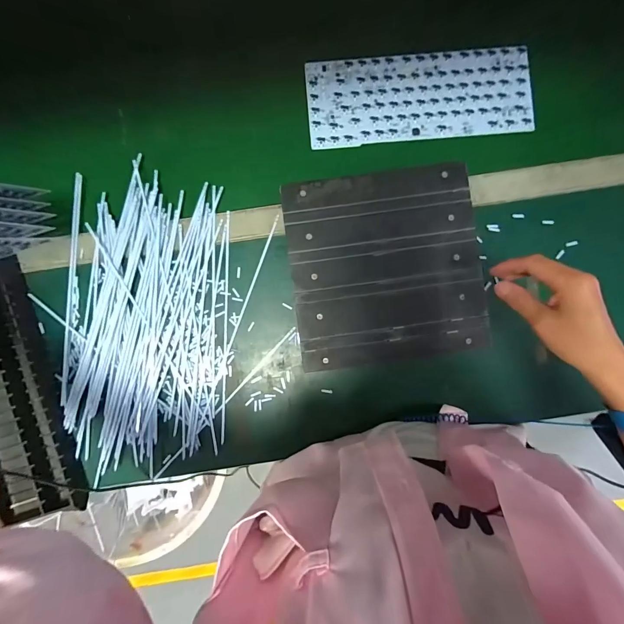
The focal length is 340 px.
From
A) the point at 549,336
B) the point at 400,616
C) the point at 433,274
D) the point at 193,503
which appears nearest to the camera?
the point at 400,616

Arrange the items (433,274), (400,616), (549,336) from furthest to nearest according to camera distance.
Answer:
(433,274) > (549,336) > (400,616)

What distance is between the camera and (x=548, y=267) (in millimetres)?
272

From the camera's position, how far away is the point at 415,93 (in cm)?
46.9

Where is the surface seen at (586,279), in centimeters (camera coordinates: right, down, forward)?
(20.8, -2.5, 25.5)

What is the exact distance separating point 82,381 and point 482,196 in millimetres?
590

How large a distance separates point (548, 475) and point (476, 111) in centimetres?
46.4

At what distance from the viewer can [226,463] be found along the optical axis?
45.1 centimetres

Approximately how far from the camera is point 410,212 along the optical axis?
44.4cm

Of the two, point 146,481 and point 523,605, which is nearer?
point 523,605

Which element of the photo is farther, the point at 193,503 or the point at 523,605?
the point at 193,503

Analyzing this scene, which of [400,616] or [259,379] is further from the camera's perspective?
[259,379]

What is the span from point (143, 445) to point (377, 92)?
0.577 metres

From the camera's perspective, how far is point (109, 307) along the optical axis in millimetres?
448

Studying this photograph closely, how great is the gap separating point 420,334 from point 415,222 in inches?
5.86

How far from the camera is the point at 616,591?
0.467ft

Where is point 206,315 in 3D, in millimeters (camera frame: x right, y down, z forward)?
(-141, 4, 451)

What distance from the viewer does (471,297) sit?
1.444 ft

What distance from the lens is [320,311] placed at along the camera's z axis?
0.441 metres

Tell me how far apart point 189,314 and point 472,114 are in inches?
18.84

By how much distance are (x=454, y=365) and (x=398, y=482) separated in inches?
10.19

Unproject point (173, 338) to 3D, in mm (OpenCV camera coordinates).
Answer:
(-184, 35, 447)

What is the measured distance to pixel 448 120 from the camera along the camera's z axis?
1.536 ft
